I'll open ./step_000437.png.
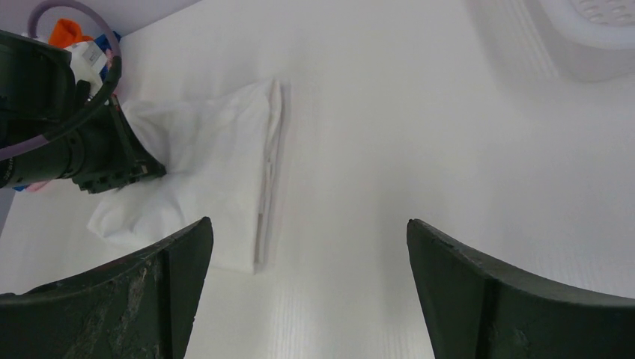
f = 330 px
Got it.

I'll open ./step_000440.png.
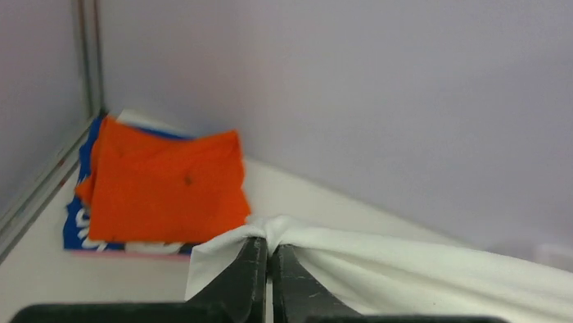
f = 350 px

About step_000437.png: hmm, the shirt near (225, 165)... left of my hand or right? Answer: I'm going with left.
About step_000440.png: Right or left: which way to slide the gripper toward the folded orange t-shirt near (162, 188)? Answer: From what I can see, left.
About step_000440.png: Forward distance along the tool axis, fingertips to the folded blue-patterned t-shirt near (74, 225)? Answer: Close to 20.2 centimeters.
